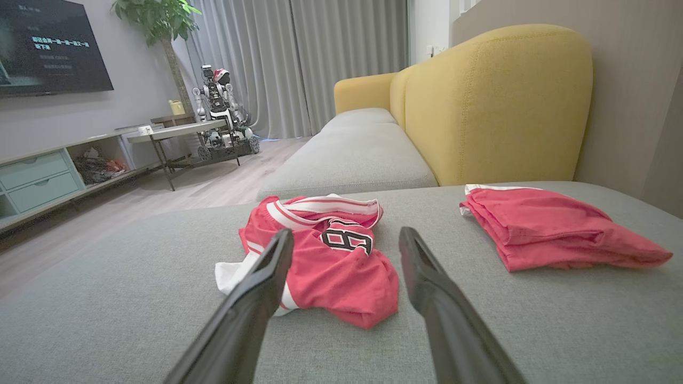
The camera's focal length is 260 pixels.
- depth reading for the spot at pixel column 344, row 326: 10.4in
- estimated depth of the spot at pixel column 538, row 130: 24.0in
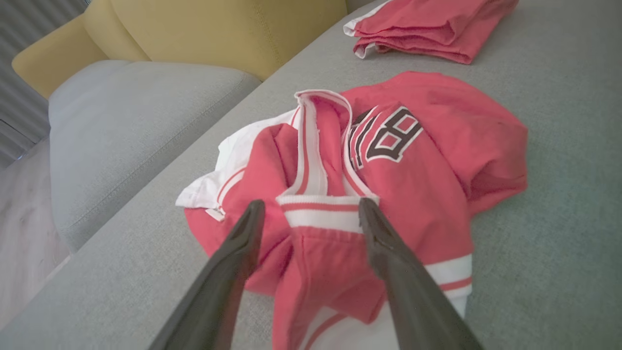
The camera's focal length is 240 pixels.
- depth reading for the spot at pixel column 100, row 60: 77.3in
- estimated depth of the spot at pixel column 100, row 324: 8.0in
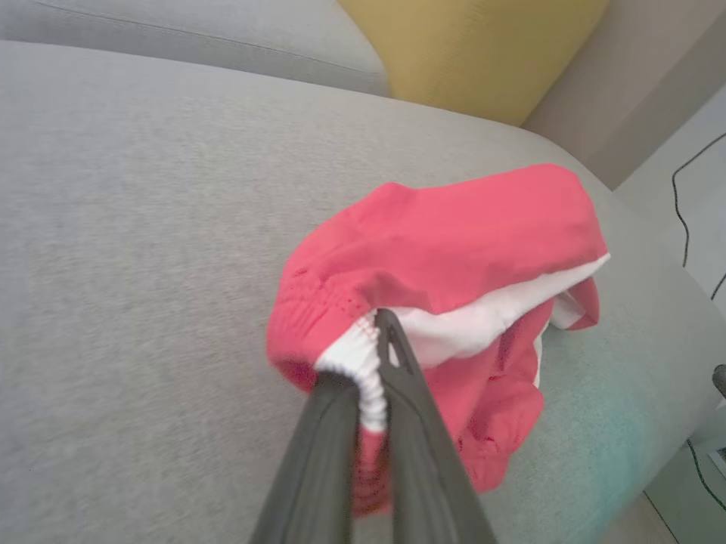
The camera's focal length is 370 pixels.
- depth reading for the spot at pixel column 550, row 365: 10.9in
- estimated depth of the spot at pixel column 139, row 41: 18.0in
